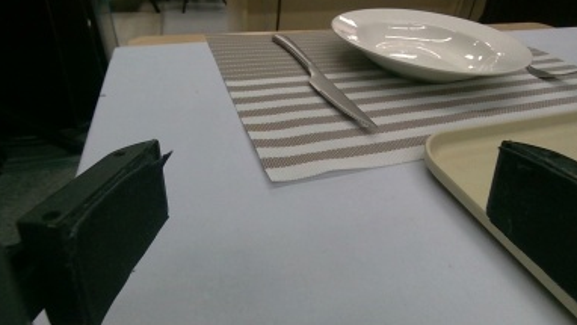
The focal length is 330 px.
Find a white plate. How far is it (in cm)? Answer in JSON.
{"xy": [437, 47], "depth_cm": 41.5}
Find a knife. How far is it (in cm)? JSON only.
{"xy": [323, 85], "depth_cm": 31.3}
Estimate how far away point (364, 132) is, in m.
0.259
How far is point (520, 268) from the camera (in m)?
0.164
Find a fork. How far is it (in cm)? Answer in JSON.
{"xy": [541, 74], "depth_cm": 38.5}
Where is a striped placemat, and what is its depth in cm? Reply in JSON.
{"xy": [310, 142], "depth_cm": 24.2}
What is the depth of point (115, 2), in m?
3.136
